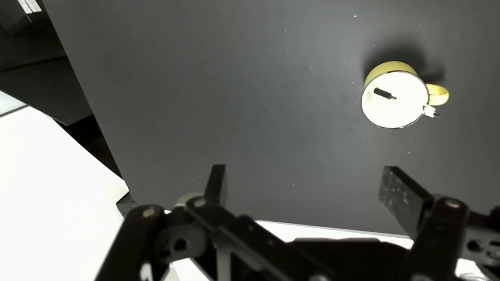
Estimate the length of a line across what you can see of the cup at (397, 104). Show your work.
True span ≈ 9.5 cm
Edges: (382, 127), (417, 74)
Span in the image = √((417 − 382)² + (127 − 74)²) = 64 px
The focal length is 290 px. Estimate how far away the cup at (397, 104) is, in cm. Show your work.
Distance from the camera = focal length × true span / span in the image = 290 × 9.5 / 64 = 43.0 cm
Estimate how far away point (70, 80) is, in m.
1.313
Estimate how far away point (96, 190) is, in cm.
145.3
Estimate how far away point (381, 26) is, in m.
0.479
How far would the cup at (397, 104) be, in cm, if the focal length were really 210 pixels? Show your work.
Distance from the camera = focal length × true span / span in the image = 210 × 9.5 / 64 = 31.2 cm
